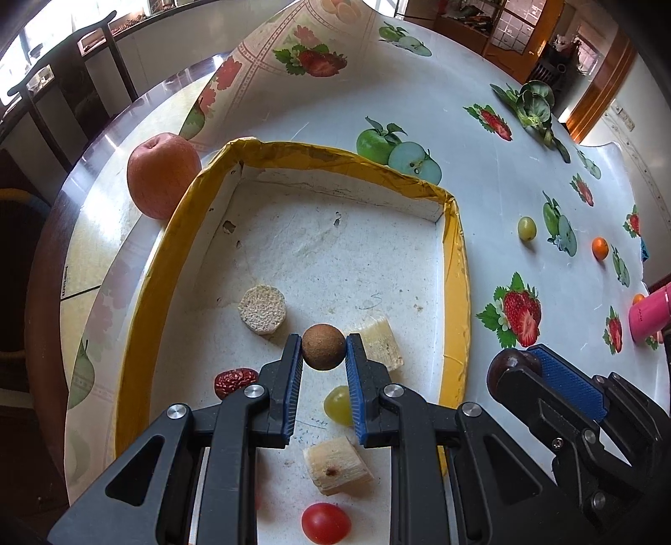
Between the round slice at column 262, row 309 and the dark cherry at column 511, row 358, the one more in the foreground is the dark cherry.
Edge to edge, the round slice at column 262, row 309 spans 30mm.
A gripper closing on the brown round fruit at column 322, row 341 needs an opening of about 20mm.
